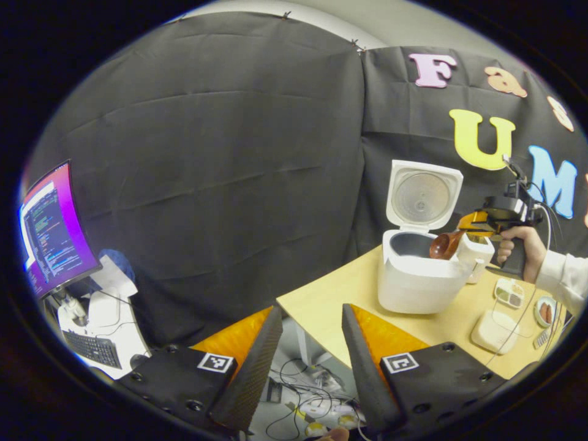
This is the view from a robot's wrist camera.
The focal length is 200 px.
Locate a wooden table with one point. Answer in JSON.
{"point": [342, 294]}
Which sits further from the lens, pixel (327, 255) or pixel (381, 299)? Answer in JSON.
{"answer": "pixel (327, 255)"}
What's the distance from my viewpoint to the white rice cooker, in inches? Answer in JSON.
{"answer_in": 14.5}
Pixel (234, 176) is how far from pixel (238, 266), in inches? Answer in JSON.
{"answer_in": 17.9}
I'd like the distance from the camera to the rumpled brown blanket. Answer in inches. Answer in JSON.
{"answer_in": null}
